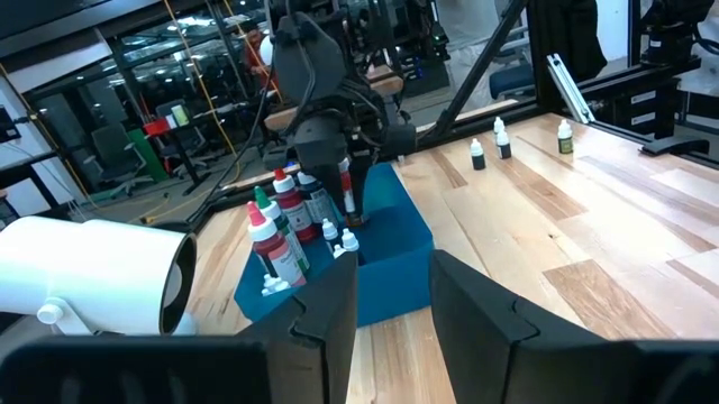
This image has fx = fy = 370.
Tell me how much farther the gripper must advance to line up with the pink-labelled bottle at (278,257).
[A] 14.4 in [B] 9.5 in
B

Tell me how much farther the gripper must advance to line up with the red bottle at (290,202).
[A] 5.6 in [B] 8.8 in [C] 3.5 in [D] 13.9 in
D

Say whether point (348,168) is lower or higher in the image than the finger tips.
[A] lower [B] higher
B

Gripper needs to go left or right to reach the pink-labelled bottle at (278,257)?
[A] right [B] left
B

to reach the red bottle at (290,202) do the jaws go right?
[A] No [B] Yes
A

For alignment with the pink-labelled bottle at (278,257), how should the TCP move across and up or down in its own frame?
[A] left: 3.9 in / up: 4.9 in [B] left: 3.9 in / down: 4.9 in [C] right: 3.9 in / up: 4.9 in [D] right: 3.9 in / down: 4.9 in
B

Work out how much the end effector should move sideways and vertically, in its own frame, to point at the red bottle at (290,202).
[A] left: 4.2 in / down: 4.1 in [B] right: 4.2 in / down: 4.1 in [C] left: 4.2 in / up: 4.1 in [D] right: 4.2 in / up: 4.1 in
A

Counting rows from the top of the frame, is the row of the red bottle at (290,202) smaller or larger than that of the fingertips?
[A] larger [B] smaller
B

